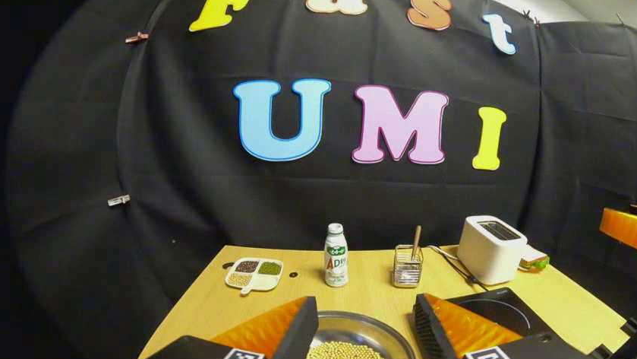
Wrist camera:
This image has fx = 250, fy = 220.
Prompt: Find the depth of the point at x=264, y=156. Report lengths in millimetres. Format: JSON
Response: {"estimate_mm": 816}

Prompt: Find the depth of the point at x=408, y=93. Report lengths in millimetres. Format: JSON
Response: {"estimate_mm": 779}

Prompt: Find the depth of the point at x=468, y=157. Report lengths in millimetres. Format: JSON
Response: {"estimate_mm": 824}

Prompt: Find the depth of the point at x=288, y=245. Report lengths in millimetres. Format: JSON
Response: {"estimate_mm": 880}

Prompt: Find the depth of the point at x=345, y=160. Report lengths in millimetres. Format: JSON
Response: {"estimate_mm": 839}

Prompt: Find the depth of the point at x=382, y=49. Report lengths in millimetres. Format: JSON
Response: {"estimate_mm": 743}

